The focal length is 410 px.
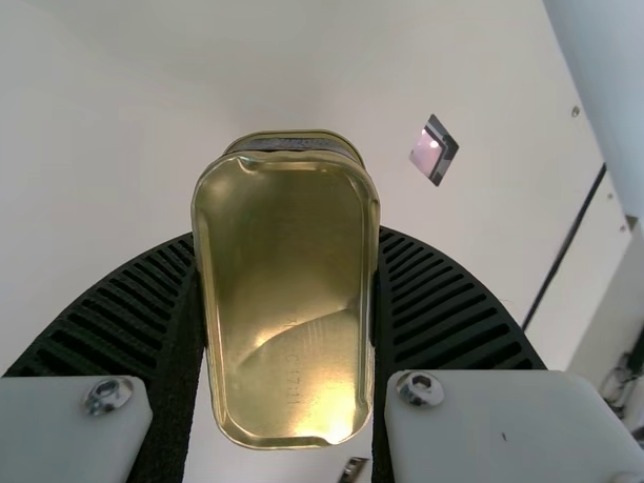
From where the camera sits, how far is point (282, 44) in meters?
0.293

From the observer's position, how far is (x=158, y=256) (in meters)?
0.114

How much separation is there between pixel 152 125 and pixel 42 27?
0.072 meters

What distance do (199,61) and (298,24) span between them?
82mm

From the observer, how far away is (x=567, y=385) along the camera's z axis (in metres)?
0.067

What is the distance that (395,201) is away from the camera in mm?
409

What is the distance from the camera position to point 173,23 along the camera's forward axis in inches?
9.71

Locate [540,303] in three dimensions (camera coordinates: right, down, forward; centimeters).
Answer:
(37.3, 10.6, 69.9)

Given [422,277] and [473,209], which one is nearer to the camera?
[422,277]

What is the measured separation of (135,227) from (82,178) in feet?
0.143

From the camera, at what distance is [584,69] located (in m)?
0.588

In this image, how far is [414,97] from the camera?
0.386 m

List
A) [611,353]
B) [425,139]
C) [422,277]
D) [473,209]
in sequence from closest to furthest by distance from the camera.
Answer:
[422,277]
[425,139]
[473,209]
[611,353]

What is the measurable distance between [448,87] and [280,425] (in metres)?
0.384

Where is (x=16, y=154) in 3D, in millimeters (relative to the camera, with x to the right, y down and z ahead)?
(-166, -48, 219)

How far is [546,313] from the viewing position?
729 millimetres

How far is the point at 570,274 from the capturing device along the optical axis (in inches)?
29.46

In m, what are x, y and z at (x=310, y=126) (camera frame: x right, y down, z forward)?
(-0.009, -0.092, 0.328)

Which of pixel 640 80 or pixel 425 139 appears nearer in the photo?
pixel 425 139

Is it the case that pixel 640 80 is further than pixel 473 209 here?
Yes

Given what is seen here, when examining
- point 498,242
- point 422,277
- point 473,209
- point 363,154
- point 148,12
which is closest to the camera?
point 422,277
